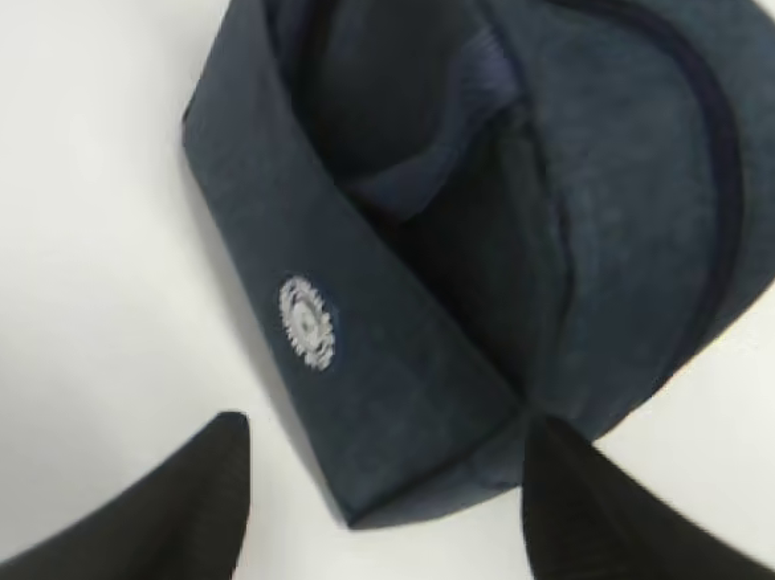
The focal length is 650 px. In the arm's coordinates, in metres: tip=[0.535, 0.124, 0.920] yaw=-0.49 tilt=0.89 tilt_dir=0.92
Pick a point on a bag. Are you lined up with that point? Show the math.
Bag: at (484, 212)
Where the gripper would land if it went straight down: (302, 551)
Error right in the image ≈ 0.023 m
Error up in the image ≈ 0.059 m
Image right, in the arm's axes = (cos(yaw), sin(yaw)) = (cos(-0.49), sin(-0.49)) = (0.882, -0.471)
Image up, in the arm's axes = (-sin(yaw), cos(yaw)) = (0.471, 0.882)
Move = error right * image right + error up * image up = 0.023 * (0.882, -0.471) + 0.059 * (0.471, 0.882) = (0.048, 0.041) m
Goal = tip + move = (0.535, 0.124) + (0.048, 0.041) = (0.583, 0.165) m
Length of the move = sqrt(0.048^2 + 0.041^2) = 0.063 m
Lined up (within 0.02 m)? 0.063 >= 0.02, so no
